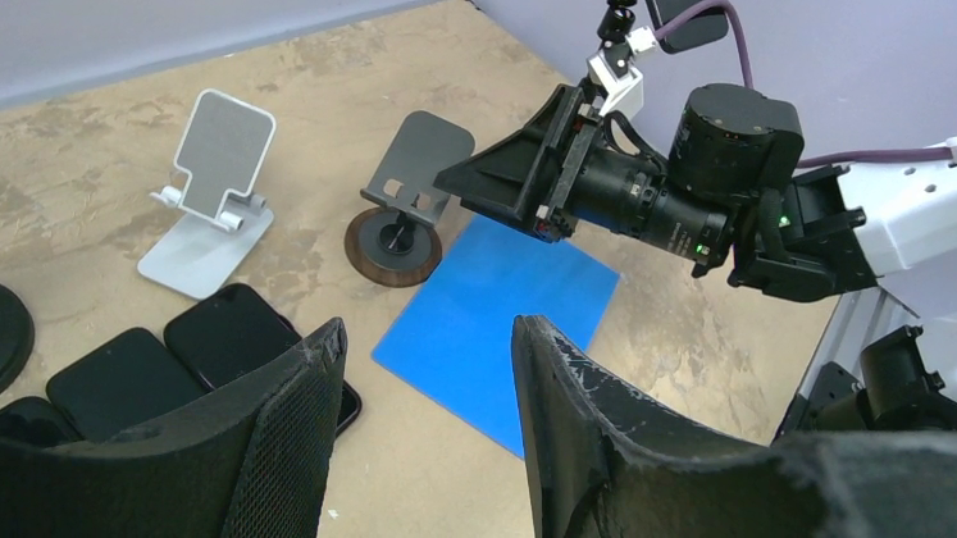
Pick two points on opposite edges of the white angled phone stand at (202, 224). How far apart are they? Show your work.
True size: about 16.0 cm
Edge pixels: (172, 288), (260, 108)
Size in pixels = sqrt((260 - 172)^2 + (288 - 108)^2) = 200 px
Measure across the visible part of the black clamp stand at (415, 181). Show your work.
True size: about 15.8 cm
Edge pixels: (380, 283), (438, 117)
Size in pixels = sqrt((438 - 380)^2 + (283 - 117)^2) = 176 px
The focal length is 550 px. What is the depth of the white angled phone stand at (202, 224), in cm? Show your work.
Depth = focal length * true size / size in pixels = 550 * 16.0 / 200 = 44.0 cm
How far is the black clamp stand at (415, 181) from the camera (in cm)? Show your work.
Depth = focal length * true size / size in pixels = 550 * 15.8 / 176 = 49.4 cm
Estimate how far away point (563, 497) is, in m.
0.10
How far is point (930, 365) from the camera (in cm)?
42.1
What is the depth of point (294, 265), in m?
0.49
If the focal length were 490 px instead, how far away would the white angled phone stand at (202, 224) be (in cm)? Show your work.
Depth = focal length * true size / size in pixels = 490 * 16.0 / 200 = 39.2 cm
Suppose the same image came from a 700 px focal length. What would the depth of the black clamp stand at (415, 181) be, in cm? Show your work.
Depth = focal length * true size / size in pixels = 700 * 15.8 / 176 = 62.8 cm
